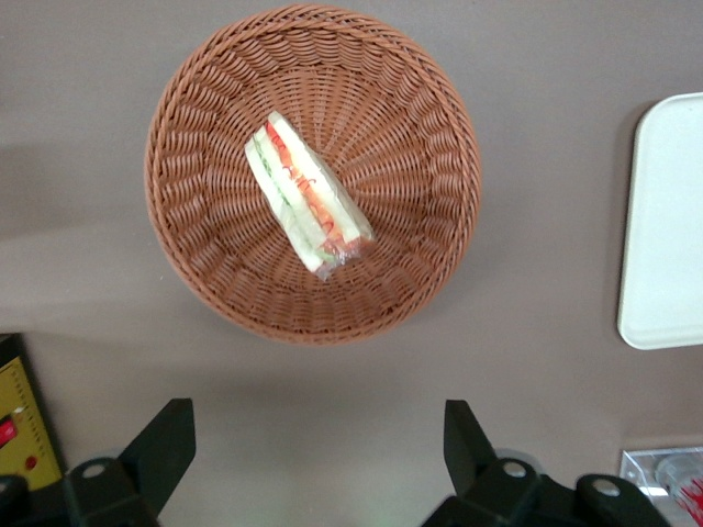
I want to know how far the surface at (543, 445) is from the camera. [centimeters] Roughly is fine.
53 cm
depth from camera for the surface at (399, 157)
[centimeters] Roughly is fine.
40 cm
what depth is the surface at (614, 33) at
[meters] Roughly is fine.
0.38 m
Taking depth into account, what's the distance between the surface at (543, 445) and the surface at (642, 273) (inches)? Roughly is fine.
9 in
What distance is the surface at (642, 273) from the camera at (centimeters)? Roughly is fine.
46 cm
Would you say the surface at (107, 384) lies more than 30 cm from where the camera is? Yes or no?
yes
